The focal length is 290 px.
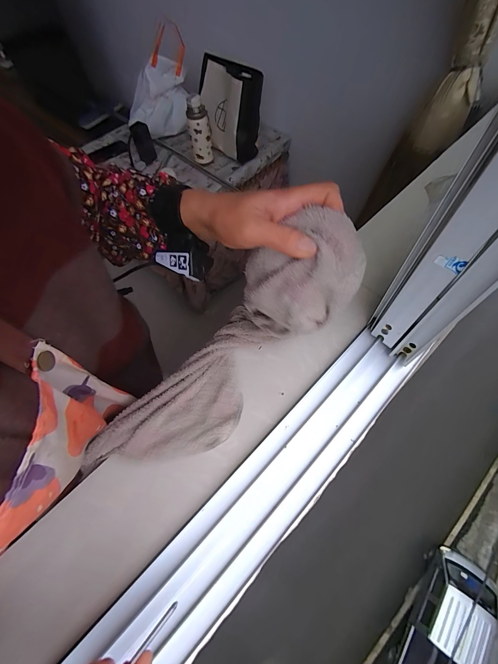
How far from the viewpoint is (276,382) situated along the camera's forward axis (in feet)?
1.098

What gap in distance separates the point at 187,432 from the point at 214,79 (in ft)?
4.475

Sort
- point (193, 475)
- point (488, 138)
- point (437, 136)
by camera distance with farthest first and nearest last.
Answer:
point (437, 136) > point (193, 475) > point (488, 138)

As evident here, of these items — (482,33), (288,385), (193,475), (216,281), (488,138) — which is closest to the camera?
(488,138)

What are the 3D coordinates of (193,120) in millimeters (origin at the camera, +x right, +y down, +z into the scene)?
(-204, -774, 1072)

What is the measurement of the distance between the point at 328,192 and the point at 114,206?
0.723 ft

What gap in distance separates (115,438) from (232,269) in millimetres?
1336

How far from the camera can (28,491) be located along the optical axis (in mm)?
206

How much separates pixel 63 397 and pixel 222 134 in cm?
130.2

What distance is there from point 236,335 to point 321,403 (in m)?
0.123

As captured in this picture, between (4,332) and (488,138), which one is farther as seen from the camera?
(4,332)

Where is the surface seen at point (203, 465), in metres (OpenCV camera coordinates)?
(-0.046, 0.135, 0.296)

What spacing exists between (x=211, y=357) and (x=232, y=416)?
0.068 m

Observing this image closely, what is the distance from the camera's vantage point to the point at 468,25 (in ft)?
2.195

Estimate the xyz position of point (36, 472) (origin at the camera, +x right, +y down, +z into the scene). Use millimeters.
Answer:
(-152, 101, 209)

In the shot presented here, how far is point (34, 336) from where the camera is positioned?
0.212 meters

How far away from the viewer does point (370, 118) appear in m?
1.055

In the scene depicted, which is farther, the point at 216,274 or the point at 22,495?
the point at 216,274

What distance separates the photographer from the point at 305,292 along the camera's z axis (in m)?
0.245

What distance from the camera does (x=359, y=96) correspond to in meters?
0.981

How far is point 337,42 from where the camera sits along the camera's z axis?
32.83 inches

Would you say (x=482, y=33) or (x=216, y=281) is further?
(x=216, y=281)

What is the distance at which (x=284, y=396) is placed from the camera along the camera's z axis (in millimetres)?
328
